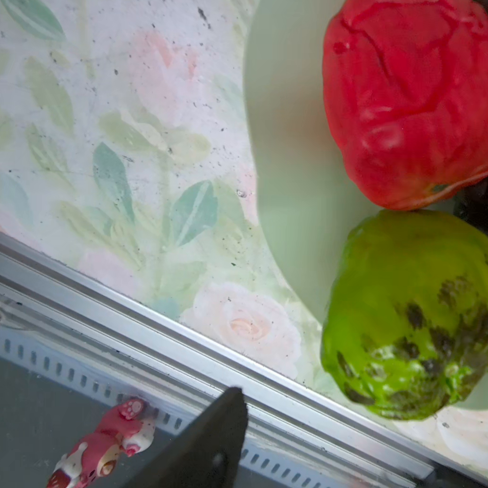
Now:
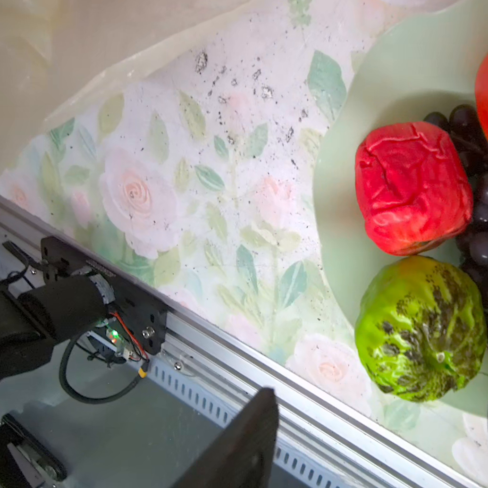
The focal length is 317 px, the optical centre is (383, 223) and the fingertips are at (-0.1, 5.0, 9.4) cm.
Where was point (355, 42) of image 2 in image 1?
out of view
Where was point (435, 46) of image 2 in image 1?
out of view
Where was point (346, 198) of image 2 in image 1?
[297, 100]
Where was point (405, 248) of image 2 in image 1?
[410, 197]
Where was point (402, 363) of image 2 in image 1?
[412, 374]
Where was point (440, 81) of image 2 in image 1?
out of view
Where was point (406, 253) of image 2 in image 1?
[410, 206]
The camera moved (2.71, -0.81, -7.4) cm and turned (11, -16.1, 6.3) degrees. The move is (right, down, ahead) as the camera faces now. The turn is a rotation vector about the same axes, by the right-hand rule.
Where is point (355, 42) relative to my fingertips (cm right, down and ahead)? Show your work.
Same point in image 1: out of view, so can't triangulate
Depth by eye: about 23.1 cm
Right of the camera: about -2.1 cm
Down from the camera: about -12.4 cm
From the fingertips = (right, down, depth) - fingertips = (-2.1, -12.4, 23.1) - (-0.1, 5.0, 9.4) = (-2.0, -17.4, 13.7) cm
Between the fingers? no
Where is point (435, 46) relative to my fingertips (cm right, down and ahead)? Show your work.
Same point in image 1: out of view, so can't triangulate
Depth by eye: about 16.9 cm
Right of the camera: about 2.8 cm
Down from the camera: about -8.8 cm
From the fingertips = (right, down, depth) - fingertips = (2.8, -8.8, 16.9) - (-0.1, 5.0, 9.4) = (2.9, -13.8, 7.5) cm
Between the fingers? no
